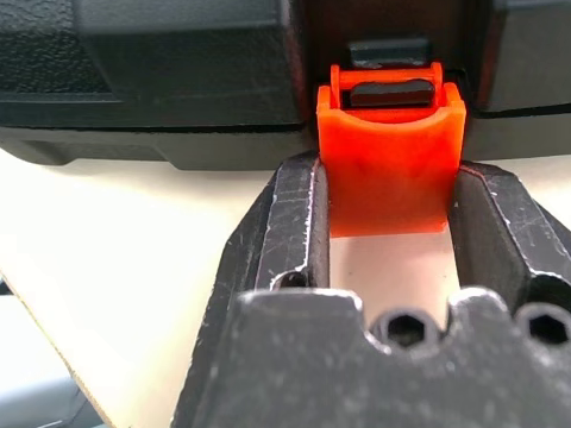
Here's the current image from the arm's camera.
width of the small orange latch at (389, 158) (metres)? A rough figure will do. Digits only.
0.03
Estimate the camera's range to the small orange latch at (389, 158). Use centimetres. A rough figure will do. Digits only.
9
